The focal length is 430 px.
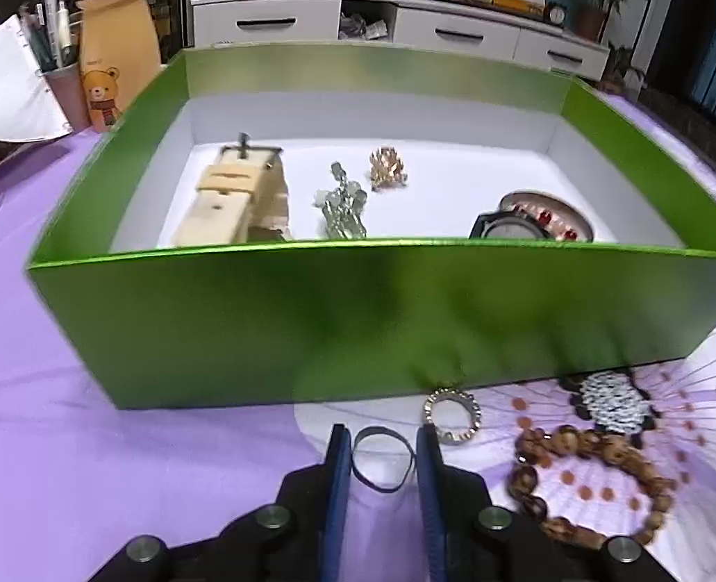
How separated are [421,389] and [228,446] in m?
0.07

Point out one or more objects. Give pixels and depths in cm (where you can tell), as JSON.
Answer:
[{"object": "brown wooden bead bracelet", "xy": [590, 485]}, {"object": "green box", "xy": [396, 312], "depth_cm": 11.7}, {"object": "thin dark ring", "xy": [382, 459]}, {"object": "tan bear-printed bag", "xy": [114, 65], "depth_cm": 26.2}, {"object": "purple flowered tablecloth", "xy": [35, 478], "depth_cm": 11.3}, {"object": "sparkly silver ring", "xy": [453, 417]}]

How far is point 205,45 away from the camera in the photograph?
1.47 meters

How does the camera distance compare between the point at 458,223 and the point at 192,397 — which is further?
the point at 458,223

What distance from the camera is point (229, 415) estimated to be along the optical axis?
14.2 cm

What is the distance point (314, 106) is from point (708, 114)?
3.03 meters

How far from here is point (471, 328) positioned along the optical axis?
12.8cm

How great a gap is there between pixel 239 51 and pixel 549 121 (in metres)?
0.23

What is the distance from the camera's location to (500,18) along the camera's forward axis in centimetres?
159.4

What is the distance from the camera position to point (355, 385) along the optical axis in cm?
14.3

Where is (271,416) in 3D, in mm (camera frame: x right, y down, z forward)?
(-31, 44, 144)

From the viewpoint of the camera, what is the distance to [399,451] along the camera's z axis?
13.9 centimetres

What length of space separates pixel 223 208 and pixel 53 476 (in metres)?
0.12

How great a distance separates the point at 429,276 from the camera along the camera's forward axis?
108 mm

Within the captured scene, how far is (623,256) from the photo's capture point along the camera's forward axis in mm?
112

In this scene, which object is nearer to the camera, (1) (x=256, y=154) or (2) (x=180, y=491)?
(2) (x=180, y=491)

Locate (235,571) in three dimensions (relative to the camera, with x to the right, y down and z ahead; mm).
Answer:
(-22, 48, 60)

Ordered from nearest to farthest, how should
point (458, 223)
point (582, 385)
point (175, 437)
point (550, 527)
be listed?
point (550, 527)
point (175, 437)
point (582, 385)
point (458, 223)
